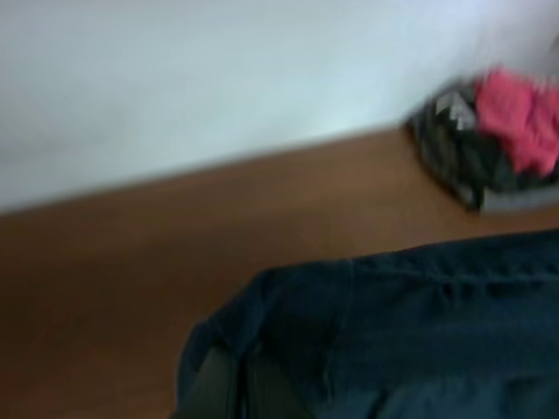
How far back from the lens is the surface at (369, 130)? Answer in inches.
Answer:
The camera is 33.3 inches from the surface at (369, 130).
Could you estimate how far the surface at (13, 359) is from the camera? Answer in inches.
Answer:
About 20.4 inches from the camera.
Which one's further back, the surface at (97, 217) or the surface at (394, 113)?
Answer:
My answer is the surface at (394, 113).
